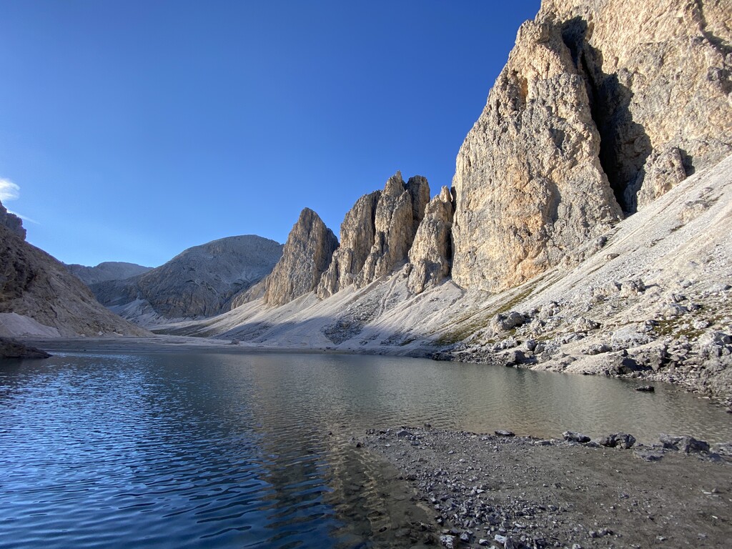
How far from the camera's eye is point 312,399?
1334 inches

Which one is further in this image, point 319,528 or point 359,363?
point 359,363

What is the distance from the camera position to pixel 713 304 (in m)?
43.5

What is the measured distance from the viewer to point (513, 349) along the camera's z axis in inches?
2633

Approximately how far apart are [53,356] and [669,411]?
299 ft

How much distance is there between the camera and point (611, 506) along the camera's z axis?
12.4m

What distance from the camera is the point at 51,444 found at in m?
19.4

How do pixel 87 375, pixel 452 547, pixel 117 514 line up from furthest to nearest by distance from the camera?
pixel 87 375 → pixel 117 514 → pixel 452 547

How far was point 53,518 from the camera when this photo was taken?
38.8 feet

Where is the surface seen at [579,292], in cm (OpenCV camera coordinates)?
(3837, 328, 6994)

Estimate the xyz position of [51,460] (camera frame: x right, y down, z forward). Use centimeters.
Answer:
(-1389, 818, 1716)

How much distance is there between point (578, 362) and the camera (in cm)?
4928

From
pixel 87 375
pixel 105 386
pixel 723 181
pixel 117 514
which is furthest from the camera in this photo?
pixel 723 181

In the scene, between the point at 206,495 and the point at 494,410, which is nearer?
the point at 206,495

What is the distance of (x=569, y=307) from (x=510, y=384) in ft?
111

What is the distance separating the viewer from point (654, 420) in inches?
946

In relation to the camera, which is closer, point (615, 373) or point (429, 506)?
point (429, 506)

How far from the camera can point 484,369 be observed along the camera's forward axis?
194ft

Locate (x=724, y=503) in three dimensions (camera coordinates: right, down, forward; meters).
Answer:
(11.38, 7.27, 12.34)

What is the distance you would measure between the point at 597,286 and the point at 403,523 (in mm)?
68461

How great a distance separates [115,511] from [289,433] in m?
10.7

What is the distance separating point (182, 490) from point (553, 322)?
215 ft

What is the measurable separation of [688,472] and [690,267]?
49355 millimetres
